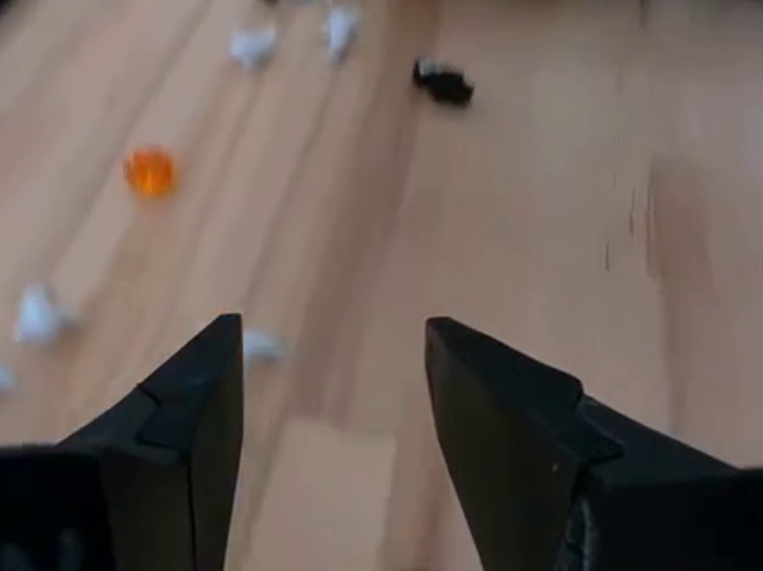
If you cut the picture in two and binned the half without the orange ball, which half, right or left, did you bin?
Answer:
Right
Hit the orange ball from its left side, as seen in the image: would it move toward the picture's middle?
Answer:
Yes
